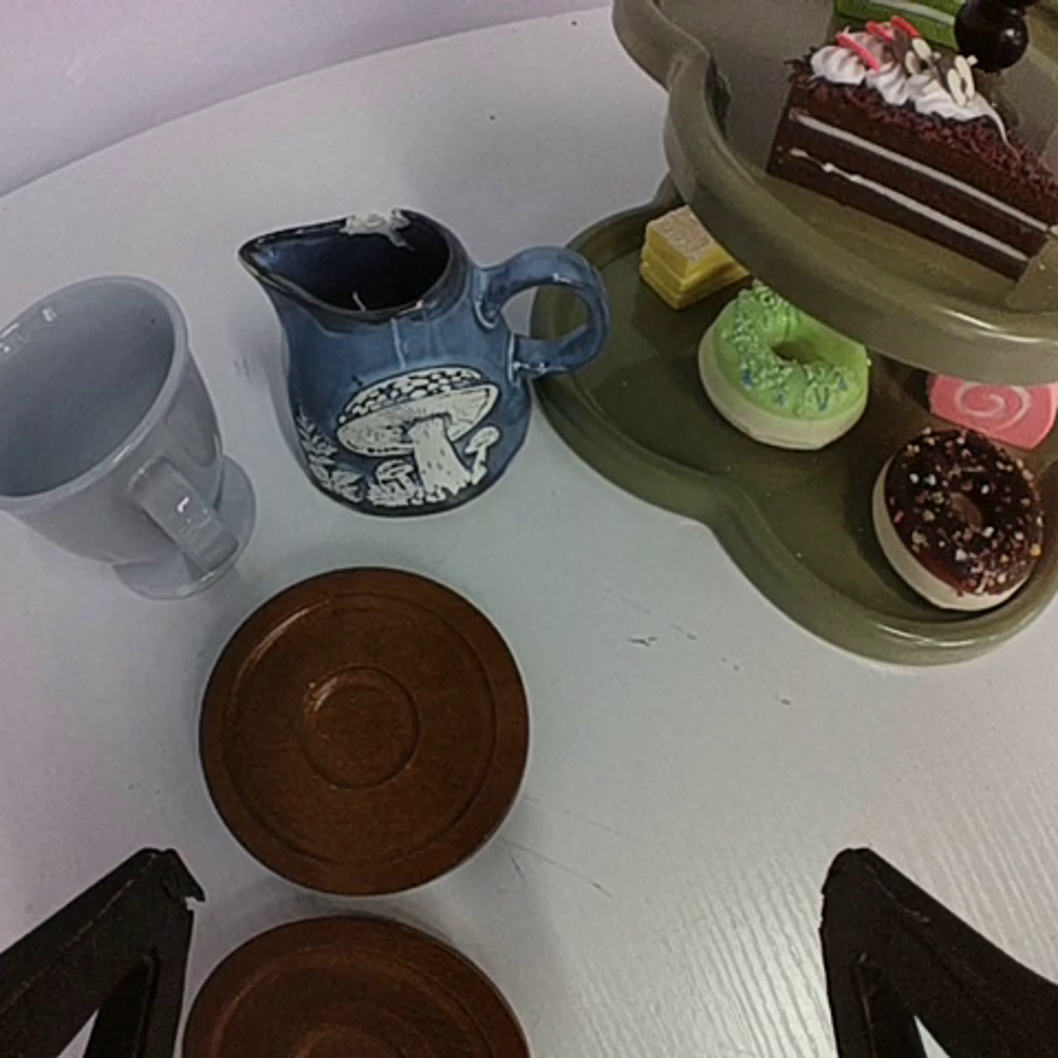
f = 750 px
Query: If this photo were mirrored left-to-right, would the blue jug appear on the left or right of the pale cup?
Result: left
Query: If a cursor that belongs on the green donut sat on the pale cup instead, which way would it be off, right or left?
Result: left
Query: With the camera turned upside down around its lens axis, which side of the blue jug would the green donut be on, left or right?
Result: left
